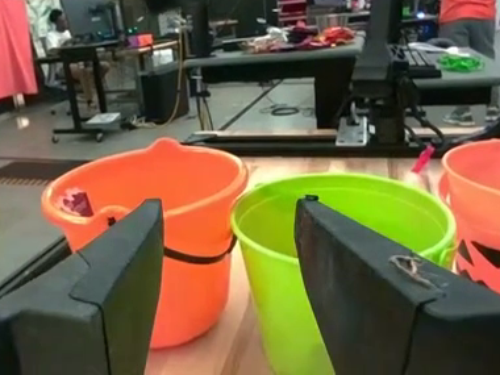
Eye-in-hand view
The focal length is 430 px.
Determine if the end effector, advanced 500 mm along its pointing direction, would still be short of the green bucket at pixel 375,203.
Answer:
no
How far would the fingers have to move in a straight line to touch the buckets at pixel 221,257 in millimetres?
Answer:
222
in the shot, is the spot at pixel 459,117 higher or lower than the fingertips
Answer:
higher
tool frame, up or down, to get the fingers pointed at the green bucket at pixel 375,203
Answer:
down
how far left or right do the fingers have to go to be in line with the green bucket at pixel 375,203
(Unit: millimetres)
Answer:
right by 139
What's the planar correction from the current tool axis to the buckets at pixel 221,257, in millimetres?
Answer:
right by 12, down by 135
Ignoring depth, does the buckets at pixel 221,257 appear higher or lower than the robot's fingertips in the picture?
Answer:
lower
